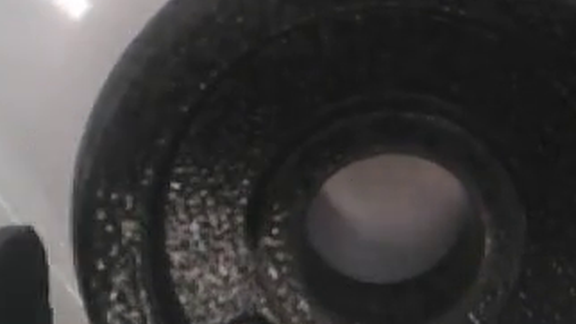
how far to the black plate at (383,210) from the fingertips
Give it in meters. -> 0.025
